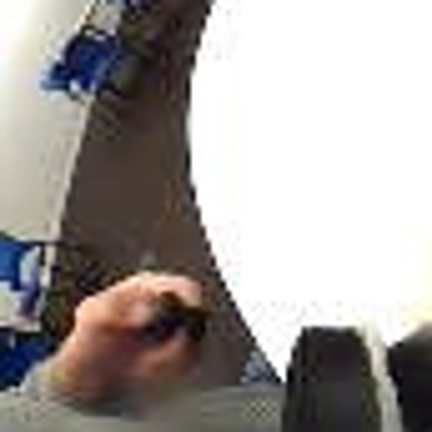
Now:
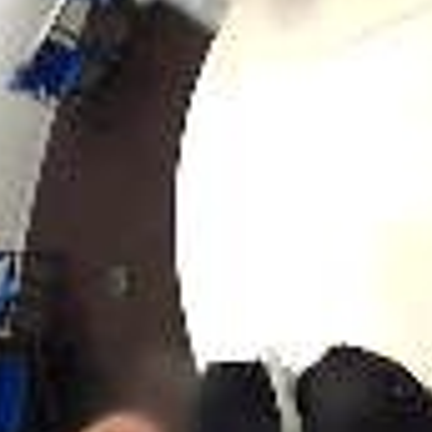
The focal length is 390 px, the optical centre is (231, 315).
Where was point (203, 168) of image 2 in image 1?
[220, 55]
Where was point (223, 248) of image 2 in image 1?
[238, 110]
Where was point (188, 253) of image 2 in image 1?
[201, 131]
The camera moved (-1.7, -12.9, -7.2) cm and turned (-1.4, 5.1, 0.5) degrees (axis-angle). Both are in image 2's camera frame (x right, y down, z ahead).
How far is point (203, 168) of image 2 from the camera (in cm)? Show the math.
Same point in image 1: (220, 55)
Lens distortion: too large to triangulate
Depth: about 45.8 cm
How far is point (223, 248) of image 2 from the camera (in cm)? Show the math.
Same point in image 1: (238, 110)
Lens distortion: too large to triangulate
Depth: about 40.2 cm
